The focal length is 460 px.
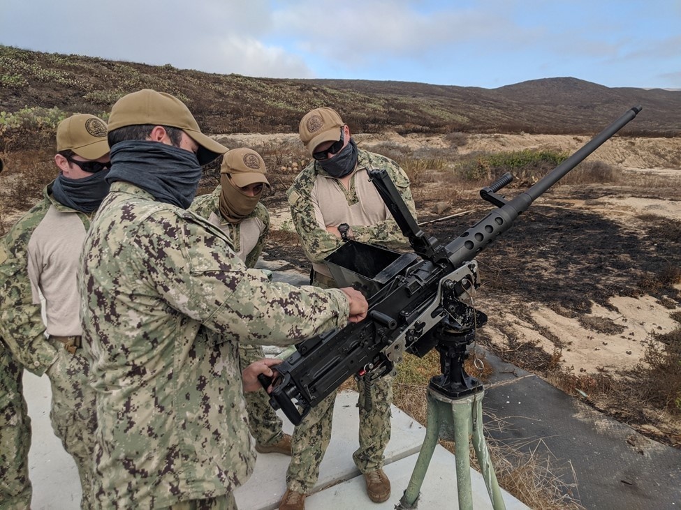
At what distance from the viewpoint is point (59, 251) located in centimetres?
218

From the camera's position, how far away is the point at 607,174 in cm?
1504

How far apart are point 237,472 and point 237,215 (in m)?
1.71

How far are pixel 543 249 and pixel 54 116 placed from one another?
54.3ft

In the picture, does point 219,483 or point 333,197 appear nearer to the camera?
point 219,483

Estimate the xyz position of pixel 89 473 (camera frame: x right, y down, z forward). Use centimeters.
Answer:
(-120, 105, 220)

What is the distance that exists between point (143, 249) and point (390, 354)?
3.30 ft

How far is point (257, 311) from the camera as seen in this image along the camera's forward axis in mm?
1379

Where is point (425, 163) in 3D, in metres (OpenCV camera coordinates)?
(3.34, -3.59, 18.06)

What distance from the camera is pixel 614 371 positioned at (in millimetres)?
4629

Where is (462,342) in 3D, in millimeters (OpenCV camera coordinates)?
(529, 380, 2002)

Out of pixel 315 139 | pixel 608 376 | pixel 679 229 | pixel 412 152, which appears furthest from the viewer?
pixel 412 152

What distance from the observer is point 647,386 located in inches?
168

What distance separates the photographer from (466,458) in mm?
2055

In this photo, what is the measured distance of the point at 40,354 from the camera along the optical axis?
2197 mm

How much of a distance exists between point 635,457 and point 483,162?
44.1ft

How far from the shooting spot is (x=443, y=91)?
6694 cm

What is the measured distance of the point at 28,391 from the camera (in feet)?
12.7

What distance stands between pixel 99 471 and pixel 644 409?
4.34 metres

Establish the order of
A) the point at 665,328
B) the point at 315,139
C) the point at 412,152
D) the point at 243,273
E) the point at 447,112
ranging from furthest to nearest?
the point at 447,112 → the point at 412,152 → the point at 665,328 → the point at 315,139 → the point at 243,273

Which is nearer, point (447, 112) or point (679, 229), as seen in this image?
point (679, 229)

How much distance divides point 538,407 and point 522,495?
4.74ft

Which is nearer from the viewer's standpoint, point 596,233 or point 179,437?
point 179,437
